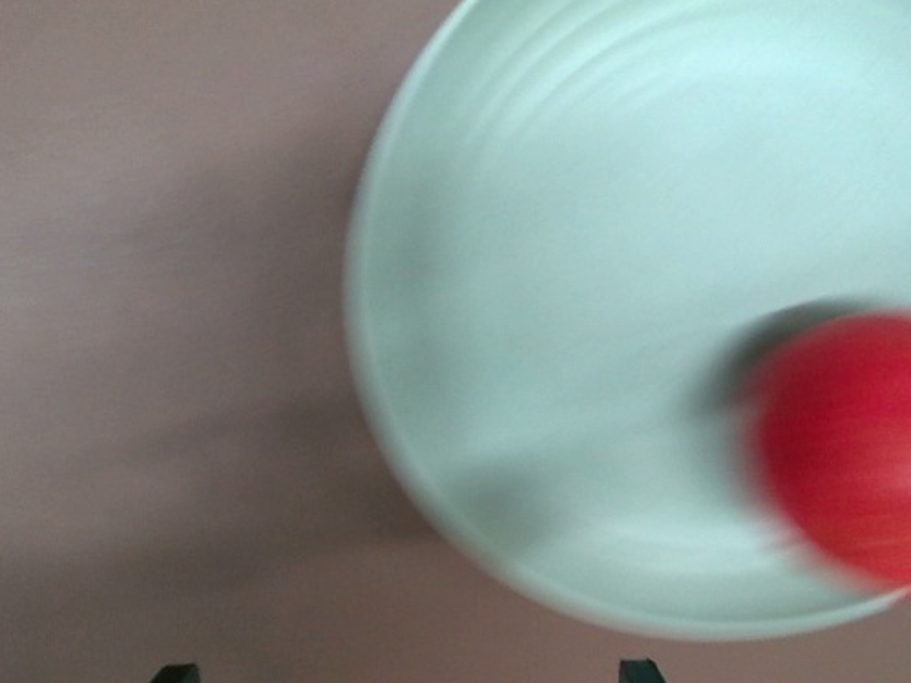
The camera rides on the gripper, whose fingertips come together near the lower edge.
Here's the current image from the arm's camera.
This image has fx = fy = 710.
forward end effector travel left to the plate at (561, 305): 7 centimetres
Own-frame vertical fingertip shift toward the fruit at (902, 453): Up
the plate at (561, 305) L/R of the jaws: Right
the fruit at (902, 453) L/R of the jaws: Right
the plate at (561, 305) above/below tool axis (wrist cam): Up by 9 centimetres
